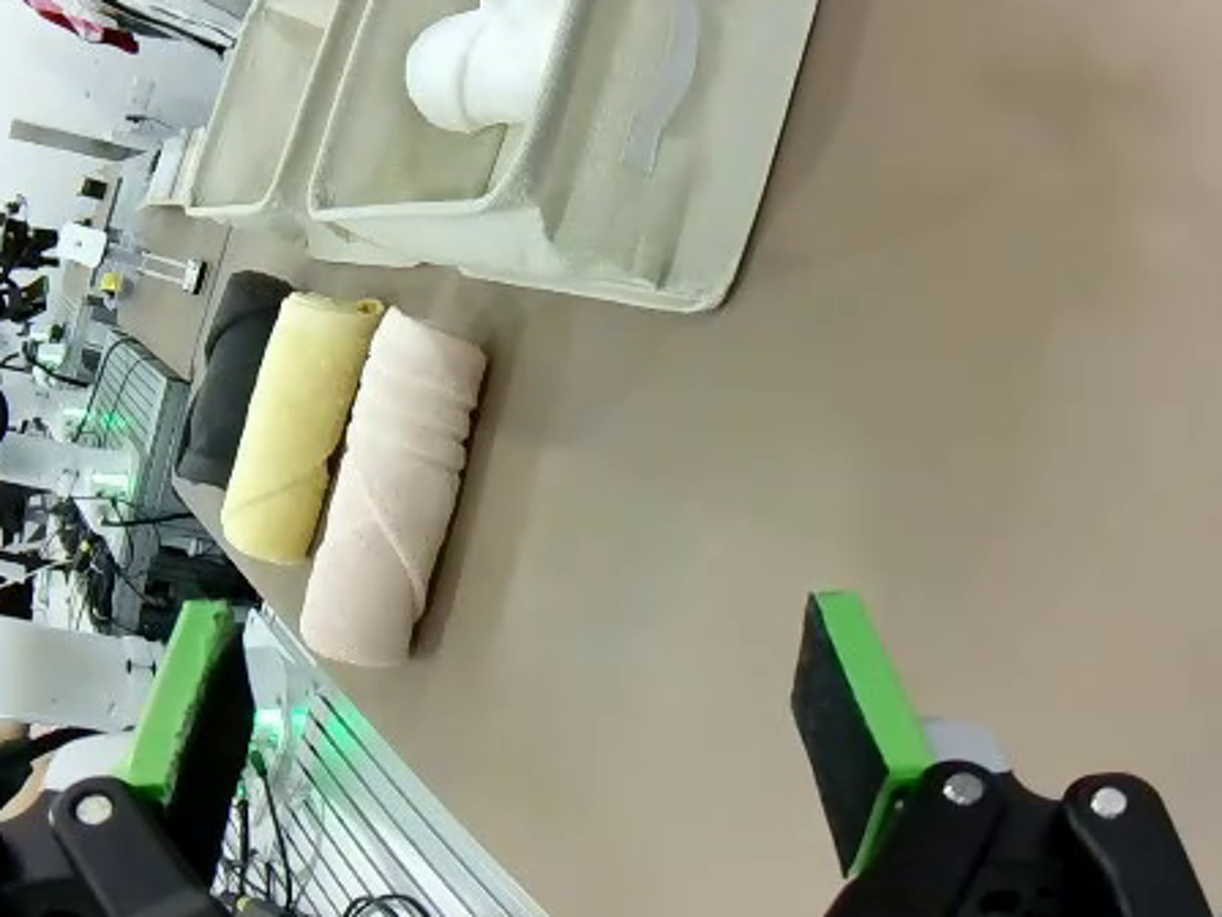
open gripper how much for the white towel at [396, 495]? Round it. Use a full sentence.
The span of the white towel at [396, 495] from edge to edge is 0.07 m.
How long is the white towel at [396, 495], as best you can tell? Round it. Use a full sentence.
The longest visible dimension of the white towel at [396, 495] is 0.21 m.
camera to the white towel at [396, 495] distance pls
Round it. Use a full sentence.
From where the picture was taken, the white towel at [396, 495] is about 0.58 m away.
